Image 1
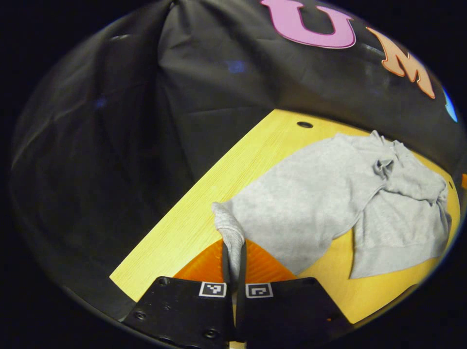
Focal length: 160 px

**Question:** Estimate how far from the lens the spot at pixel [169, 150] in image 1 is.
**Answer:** Looks like 24.4 inches.

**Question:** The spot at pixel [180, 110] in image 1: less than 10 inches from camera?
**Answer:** no

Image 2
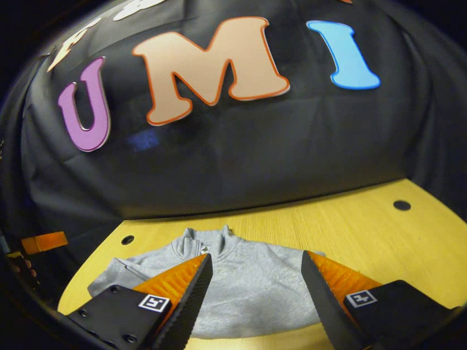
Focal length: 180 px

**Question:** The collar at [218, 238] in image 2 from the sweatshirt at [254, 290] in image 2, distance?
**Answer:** roughly 7.2 inches

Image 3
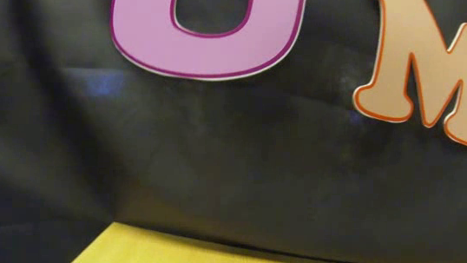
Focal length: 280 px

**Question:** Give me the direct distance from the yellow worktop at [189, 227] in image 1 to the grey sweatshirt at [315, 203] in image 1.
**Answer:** Looks like 7.0 inches.

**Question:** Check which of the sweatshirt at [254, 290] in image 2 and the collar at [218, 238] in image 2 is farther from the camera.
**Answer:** It's the collar.

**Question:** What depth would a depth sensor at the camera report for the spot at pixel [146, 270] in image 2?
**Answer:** About 13.3 inches.

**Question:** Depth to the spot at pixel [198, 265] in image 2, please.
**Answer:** Around 4.8 inches.

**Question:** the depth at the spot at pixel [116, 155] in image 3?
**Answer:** Somewhere near 15.0 inches.

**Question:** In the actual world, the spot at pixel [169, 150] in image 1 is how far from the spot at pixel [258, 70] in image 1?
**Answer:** That's roughly 20.0 inches.

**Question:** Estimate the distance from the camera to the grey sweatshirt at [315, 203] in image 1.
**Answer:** About 7.5 inches from the camera.

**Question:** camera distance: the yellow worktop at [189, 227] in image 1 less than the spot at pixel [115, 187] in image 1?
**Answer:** yes

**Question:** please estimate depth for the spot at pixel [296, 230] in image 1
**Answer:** About 6.4 inches from the camera.

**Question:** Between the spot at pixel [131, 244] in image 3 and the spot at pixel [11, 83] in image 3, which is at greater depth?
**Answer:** The spot at pixel [131, 244] in image 3, it's more distant.

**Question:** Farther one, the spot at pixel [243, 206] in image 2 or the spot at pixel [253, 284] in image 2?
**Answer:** The farther one is the spot at pixel [243, 206] in image 2.

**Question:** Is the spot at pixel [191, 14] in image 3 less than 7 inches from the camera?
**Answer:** no

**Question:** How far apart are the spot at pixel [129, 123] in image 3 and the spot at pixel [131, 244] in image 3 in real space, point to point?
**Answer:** That's roughly 10.3 inches.

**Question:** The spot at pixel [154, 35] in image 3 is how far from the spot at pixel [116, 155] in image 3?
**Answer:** 7.9 inches or so.

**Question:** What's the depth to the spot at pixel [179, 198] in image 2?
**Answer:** The camera is 19.5 inches from the spot at pixel [179, 198] in image 2.

